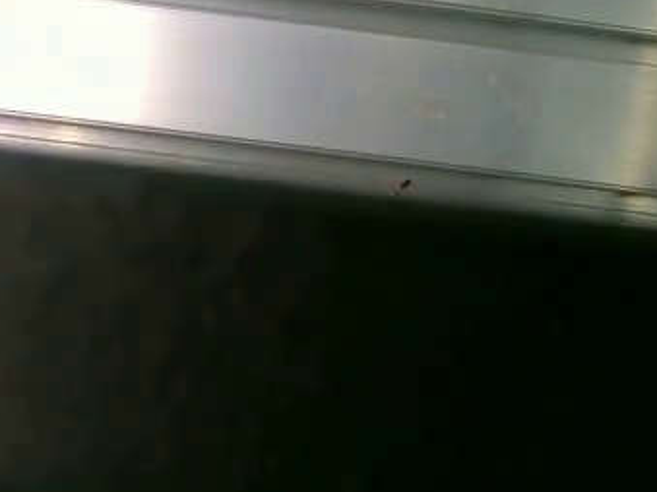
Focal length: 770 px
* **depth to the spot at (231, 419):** 17.6 cm
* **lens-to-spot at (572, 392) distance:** 17.4 cm
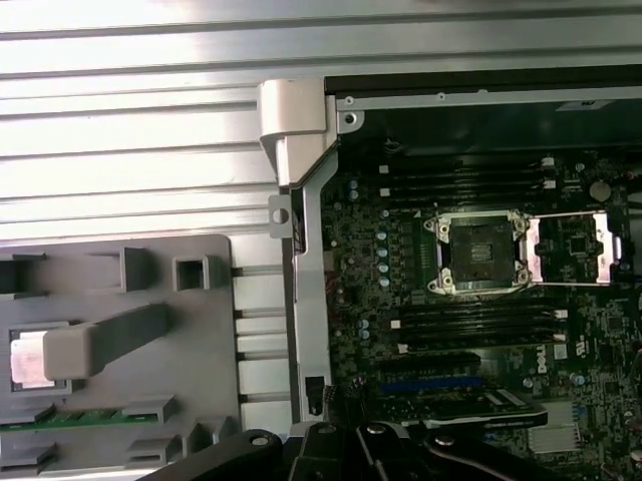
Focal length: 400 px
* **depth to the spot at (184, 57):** 38.0 cm
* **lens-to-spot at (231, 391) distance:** 36.8 cm
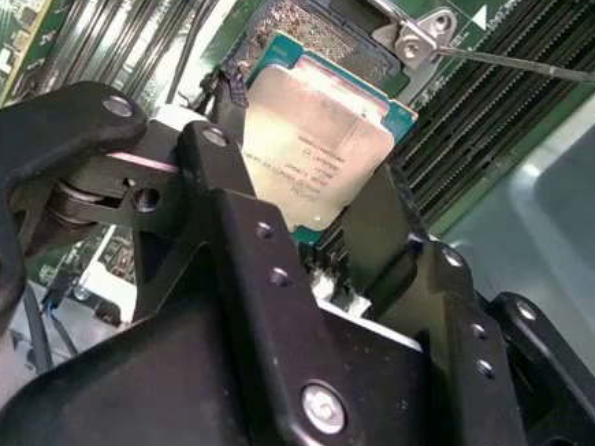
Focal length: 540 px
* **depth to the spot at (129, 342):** 6.8 cm
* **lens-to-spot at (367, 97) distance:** 14.9 cm
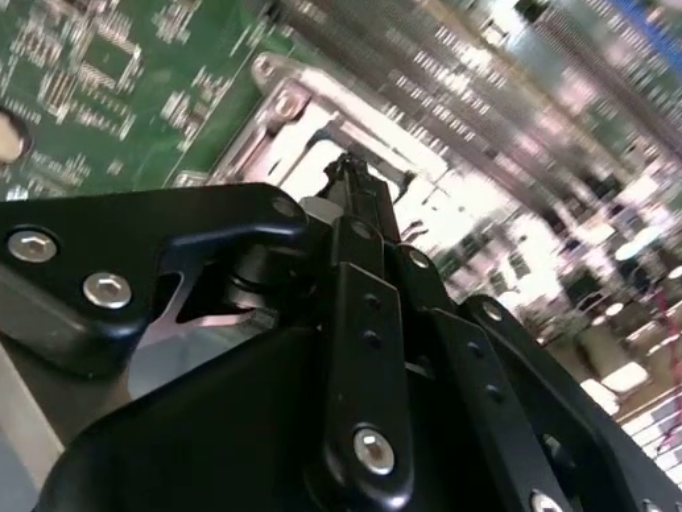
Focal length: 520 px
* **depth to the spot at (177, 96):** 18.1 cm
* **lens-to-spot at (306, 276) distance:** 11.4 cm
